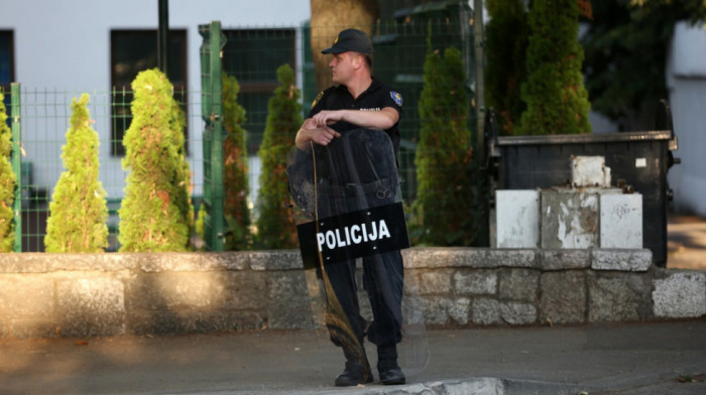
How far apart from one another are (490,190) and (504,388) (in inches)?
295

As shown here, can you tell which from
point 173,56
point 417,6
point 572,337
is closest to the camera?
point 572,337

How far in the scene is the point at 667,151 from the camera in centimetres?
1877

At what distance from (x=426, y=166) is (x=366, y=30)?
4.86 ft

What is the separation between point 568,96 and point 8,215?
5.26 meters

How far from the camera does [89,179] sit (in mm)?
18330

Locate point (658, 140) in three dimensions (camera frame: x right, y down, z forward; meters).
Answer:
(2.30, -0.43, 18.64)

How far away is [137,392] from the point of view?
1313 cm

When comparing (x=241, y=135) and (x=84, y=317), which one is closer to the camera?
(x=84, y=317)

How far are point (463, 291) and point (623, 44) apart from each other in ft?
96.1

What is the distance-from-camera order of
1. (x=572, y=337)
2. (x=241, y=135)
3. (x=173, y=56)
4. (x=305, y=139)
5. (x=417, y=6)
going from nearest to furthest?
(x=305, y=139) < (x=572, y=337) < (x=241, y=135) < (x=417, y=6) < (x=173, y=56)

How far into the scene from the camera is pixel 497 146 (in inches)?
744

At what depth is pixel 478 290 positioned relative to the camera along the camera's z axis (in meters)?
16.7

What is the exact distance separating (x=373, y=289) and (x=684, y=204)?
2924 cm

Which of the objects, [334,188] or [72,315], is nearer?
[334,188]

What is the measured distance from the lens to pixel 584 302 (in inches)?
650

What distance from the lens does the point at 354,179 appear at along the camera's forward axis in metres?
12.2

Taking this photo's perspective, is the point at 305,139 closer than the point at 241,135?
Yes

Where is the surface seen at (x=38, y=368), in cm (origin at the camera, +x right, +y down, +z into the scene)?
(-188, 102, 1484)

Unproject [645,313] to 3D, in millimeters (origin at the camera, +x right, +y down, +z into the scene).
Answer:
(1950, 775, 16478)

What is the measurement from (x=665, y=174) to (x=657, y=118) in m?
0.96

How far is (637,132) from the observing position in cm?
1894

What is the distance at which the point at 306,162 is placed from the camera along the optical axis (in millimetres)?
12433
